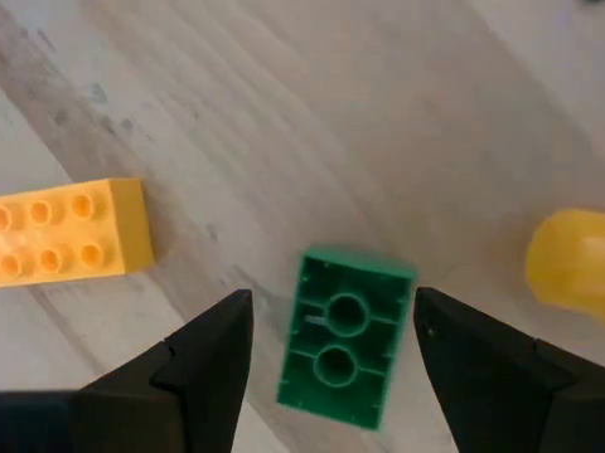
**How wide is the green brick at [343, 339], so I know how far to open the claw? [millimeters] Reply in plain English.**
The green brick at [343, 339]: about 30 millimeters.

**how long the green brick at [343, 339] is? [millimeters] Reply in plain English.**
It measures roughly 46 millimeters.

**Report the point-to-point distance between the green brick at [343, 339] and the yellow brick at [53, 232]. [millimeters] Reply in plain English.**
Straight line: 98 millimeters.

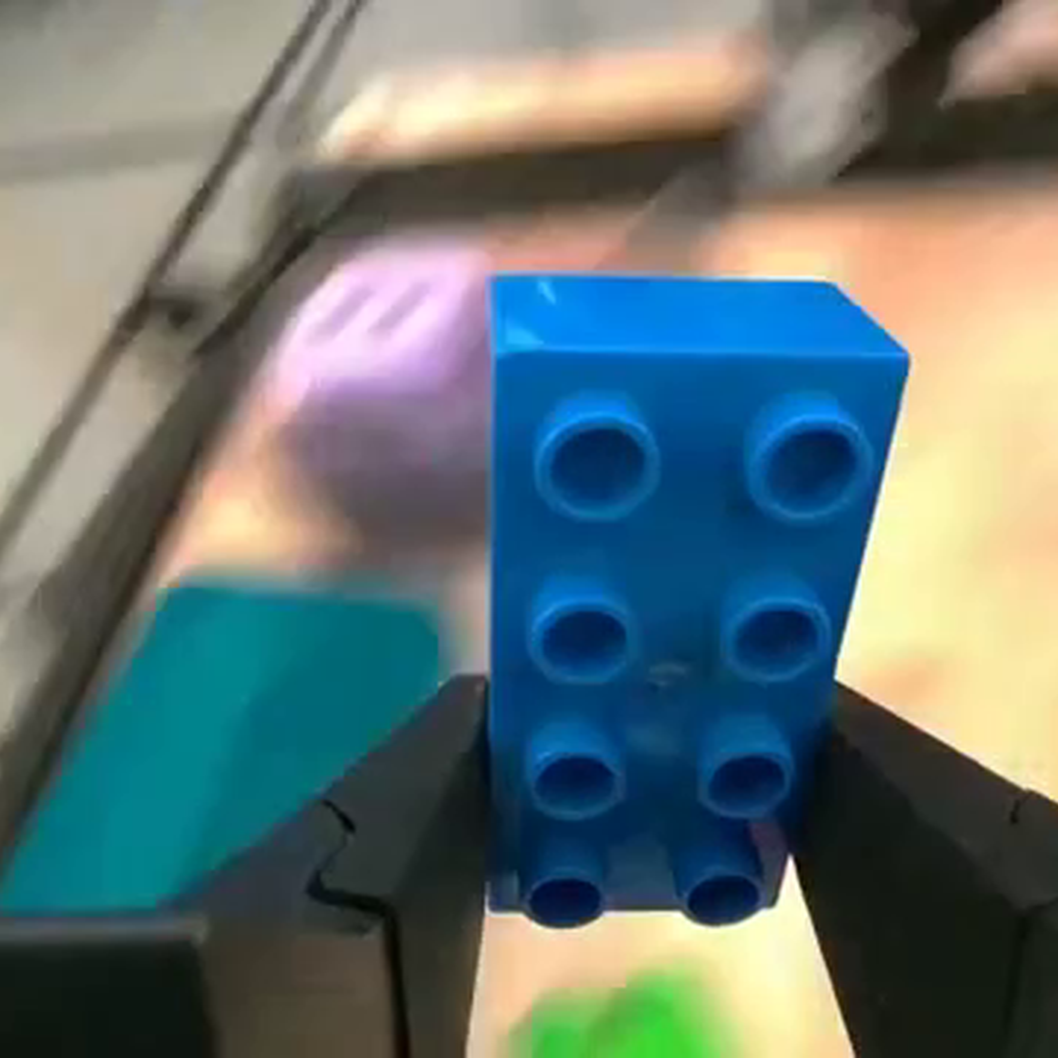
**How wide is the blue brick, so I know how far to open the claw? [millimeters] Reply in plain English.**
The blue brick: about 30 millimeters.

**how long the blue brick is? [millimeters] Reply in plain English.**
It measures roughly 63 millimeters.

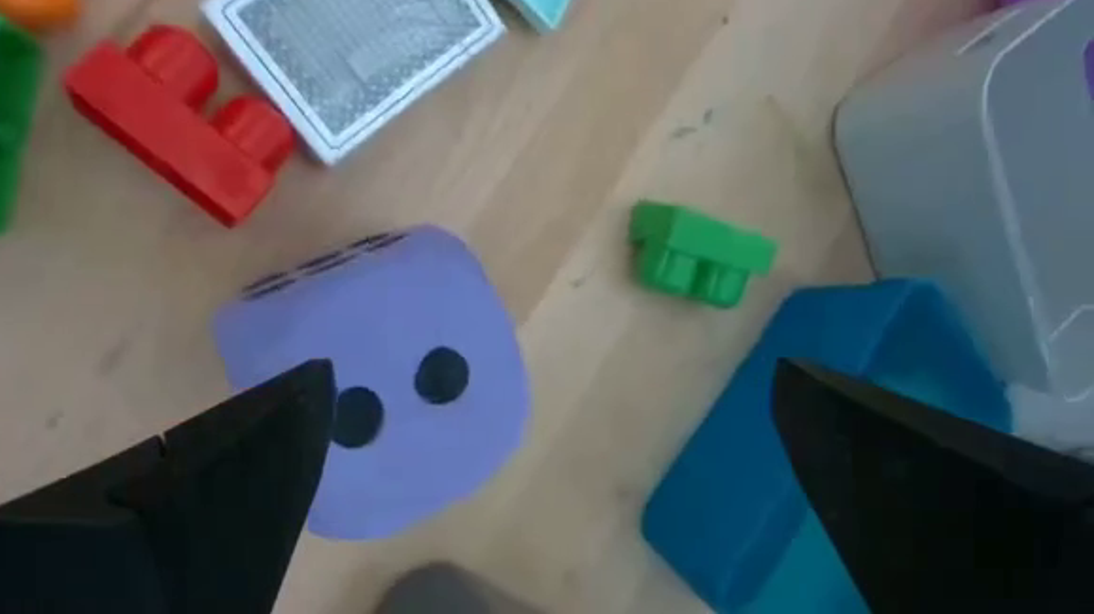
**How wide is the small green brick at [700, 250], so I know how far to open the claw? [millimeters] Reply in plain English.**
The small green brick at [700, 250]: about 38 millimeters.

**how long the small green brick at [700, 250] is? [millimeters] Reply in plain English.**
It measures roughly 68 millimeters.

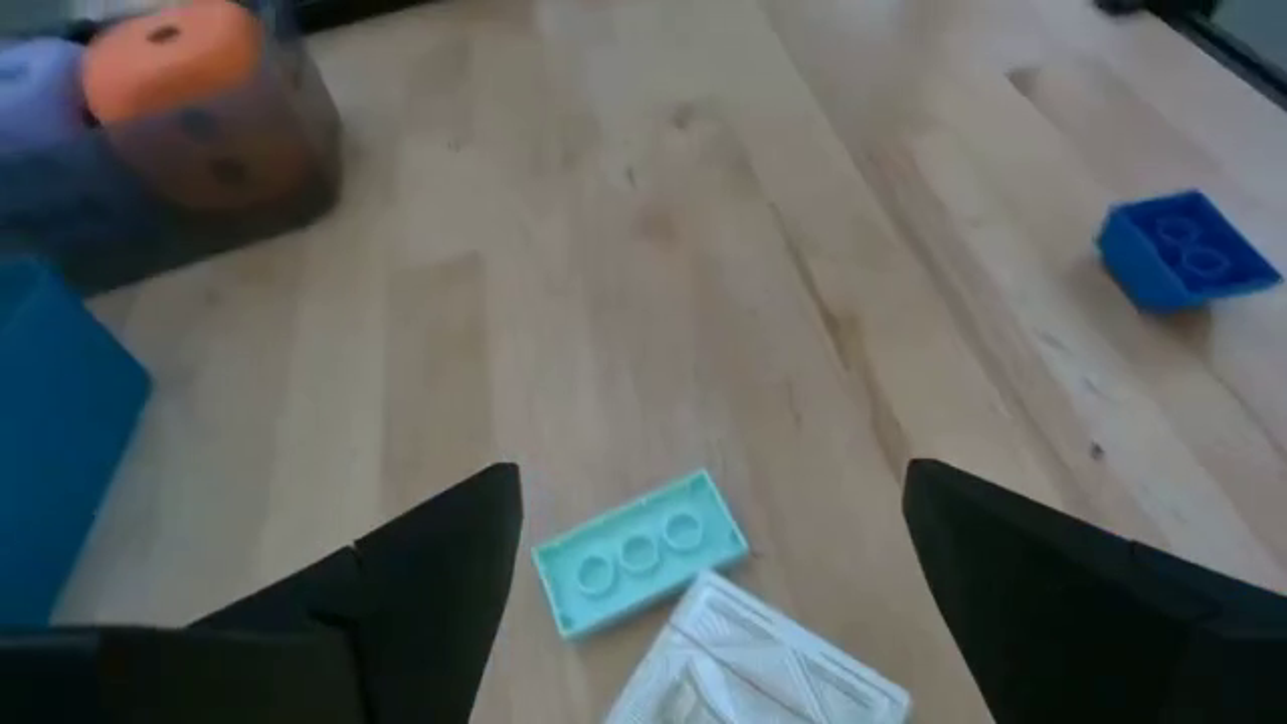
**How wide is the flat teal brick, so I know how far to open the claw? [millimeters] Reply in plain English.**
The flat teal brick: about 33 millimeters.

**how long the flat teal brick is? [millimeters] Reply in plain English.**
It measures roughly 64 millimeters.

